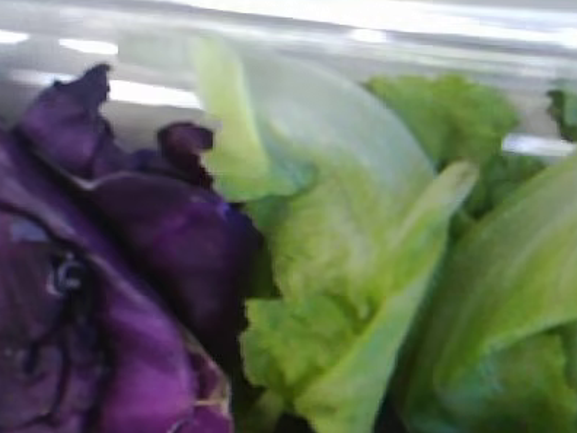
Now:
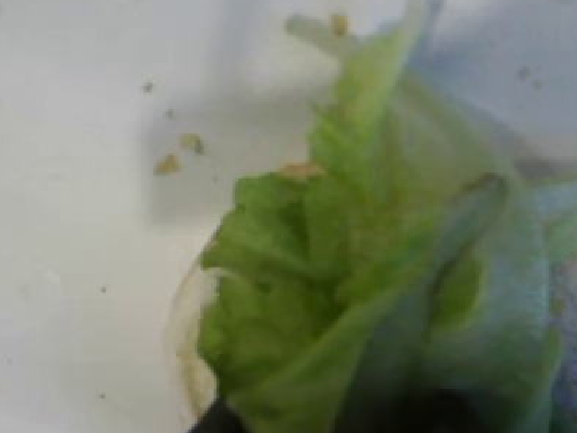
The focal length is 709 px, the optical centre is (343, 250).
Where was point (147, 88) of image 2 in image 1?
out of view
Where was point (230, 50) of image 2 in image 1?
out of view
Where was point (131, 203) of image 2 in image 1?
out of view
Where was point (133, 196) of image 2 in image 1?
out of view
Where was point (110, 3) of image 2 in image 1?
out of view
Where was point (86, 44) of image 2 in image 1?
out of view
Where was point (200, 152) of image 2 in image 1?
out of view
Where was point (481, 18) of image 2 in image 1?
out of view
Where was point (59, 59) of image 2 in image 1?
out of view
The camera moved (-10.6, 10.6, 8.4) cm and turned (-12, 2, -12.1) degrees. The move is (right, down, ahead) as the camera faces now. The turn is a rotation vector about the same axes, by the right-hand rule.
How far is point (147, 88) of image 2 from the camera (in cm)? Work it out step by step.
In image 1: out of view, so can't triangulate
Depth by eye: about 13.5 cm
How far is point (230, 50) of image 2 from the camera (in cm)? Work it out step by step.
In image 1: out of view, so can't triangulate
Depth by eye: about 12.9 cm
